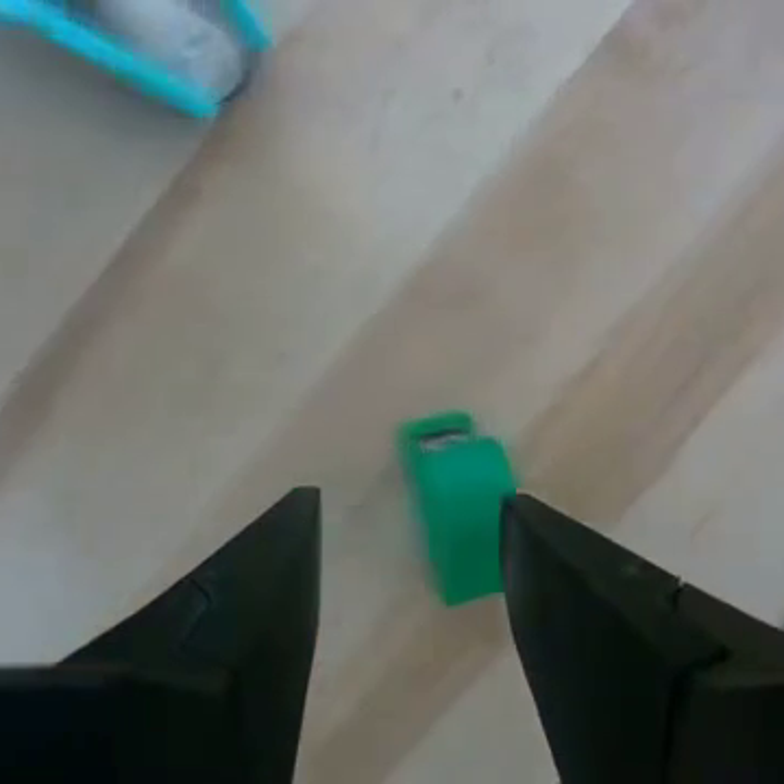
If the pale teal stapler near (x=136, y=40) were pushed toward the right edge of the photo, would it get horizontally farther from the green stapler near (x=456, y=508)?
No
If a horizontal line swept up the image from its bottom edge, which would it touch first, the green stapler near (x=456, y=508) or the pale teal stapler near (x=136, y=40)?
The green stapler
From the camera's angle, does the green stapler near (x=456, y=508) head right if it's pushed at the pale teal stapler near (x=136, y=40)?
No
